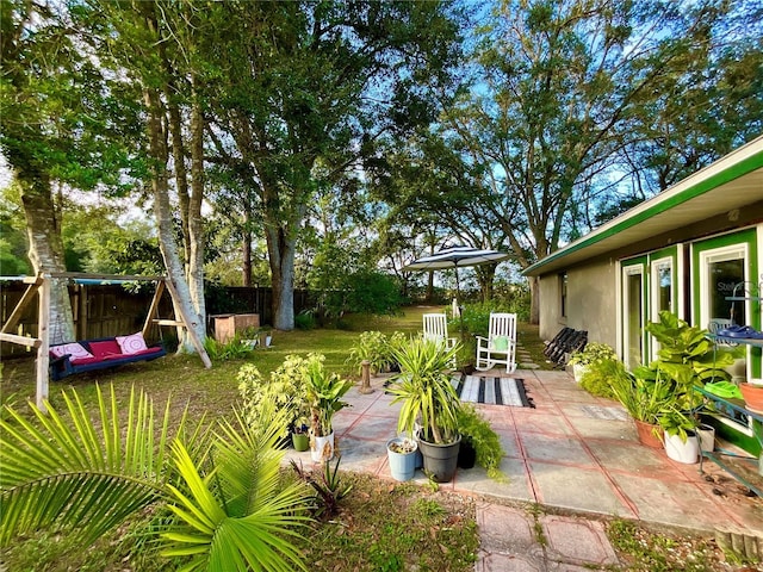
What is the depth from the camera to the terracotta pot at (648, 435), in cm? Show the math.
Edge pixels: (633, 418), (662, 447)
Actual size across the view ≈ 37.0 cm
Size in pixels = sqrt((662 - 633)^2 + (447 - 418)^2) = 41 px
Focal length ≈ 320 px
Distance = focal length * actual size / size in pixels = 320 * 37.0 / 41 = 288.8 cm
